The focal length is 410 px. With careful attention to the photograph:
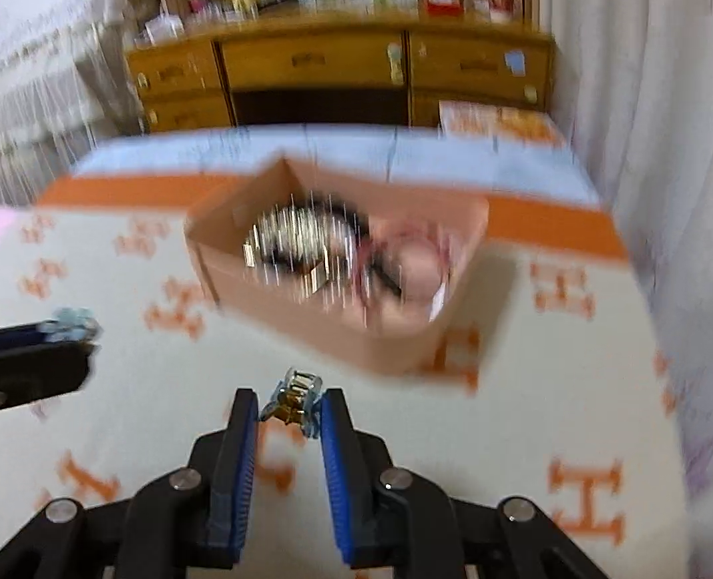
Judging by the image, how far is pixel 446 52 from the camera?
811mm

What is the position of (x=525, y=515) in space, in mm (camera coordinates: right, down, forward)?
(36, 45, 68)

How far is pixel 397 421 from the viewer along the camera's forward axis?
0.668 feet

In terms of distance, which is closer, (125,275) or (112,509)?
(112,509)

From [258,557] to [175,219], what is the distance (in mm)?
297

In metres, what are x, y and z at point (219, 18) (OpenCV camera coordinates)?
(-0.415, -0.915, 1.088)

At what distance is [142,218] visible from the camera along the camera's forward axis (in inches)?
13.89

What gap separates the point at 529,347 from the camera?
0.232 meters

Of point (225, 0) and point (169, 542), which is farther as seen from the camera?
point (225, 0)

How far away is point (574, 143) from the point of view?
0.745 metres

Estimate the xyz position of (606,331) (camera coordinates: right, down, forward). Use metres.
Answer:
(0.170, 0.027, 0.236)

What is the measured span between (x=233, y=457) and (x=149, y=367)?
17.7 cm

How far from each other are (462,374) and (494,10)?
1068 mm

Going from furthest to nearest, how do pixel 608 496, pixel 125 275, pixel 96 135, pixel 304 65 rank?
pixel 96 135, pixel 304 65, pixel 125 275, pixel 608 496

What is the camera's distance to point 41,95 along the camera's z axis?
3.217 feet

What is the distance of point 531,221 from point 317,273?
18.9 cm

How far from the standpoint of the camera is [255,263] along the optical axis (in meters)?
0.278

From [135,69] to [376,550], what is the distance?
4.385ft

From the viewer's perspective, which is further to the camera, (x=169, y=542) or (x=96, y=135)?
(x=96, y=135)

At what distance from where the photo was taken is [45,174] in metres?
1.201

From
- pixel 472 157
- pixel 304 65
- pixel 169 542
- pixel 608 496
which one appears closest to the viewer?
pixel 169 542

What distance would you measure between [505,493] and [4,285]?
45.1 cm

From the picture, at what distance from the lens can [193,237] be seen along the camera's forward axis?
25.6cm
